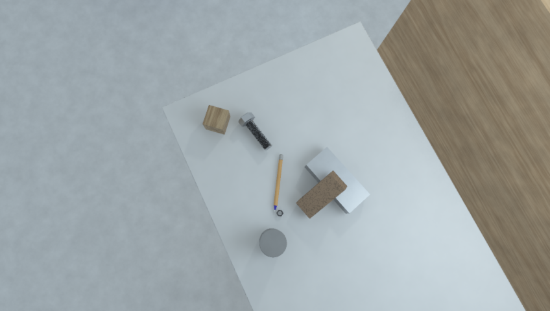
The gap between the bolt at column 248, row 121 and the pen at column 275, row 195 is 2.5 centimeters.
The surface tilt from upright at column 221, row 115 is 90°.
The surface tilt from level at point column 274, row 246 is 0°.
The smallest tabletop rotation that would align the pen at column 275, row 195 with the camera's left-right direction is 83°.
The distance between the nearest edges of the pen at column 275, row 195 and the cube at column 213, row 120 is 12.8 centimeters.
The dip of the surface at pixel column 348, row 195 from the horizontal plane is 0°.
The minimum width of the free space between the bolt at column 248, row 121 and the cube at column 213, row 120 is 2.2 centimeters.
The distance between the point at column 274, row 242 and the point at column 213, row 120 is 27.8 centimeters.
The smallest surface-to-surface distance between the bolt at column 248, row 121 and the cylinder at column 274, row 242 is 16.4 centimeters.
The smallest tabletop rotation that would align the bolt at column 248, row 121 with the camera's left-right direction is 53°.
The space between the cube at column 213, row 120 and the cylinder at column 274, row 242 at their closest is 22.4 centimeters.
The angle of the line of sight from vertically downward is 11°.
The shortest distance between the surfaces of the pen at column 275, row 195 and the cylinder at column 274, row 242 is 3.5 centimeters.
